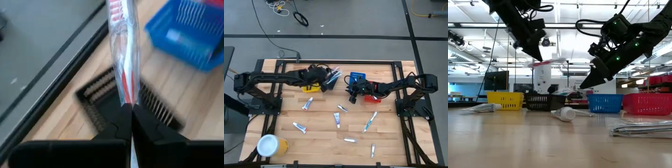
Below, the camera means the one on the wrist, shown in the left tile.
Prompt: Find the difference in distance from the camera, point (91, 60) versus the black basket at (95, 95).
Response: 0.065 m more distance.

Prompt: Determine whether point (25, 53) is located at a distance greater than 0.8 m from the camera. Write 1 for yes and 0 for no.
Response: 1

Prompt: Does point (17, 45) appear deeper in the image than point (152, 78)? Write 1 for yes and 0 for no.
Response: 1

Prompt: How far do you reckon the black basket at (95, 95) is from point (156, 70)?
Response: Straight line: 0.133 m.

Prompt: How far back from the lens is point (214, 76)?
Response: 0.271 m, roughly.

